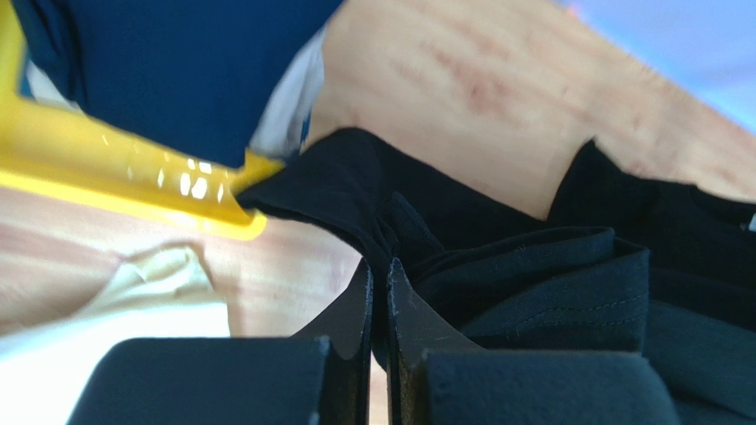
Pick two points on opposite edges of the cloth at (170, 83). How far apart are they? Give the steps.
Physical span: about 23.2 cm
Endpoints: (30, 83), (321, 83)
Span in pixels = 321 - 30 = 291 px
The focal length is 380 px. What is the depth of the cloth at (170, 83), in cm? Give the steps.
Distance = focal length * physical span / span in pixels = 380 * 23.2 / 291 = 30.3 cm
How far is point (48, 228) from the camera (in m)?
0.342
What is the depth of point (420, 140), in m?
0.459
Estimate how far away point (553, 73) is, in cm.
51.5
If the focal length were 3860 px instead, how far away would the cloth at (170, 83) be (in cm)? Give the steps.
Distance = focal length * physical span / span in pixels = 3860 * 23.2 / 291 = 307.7 cm
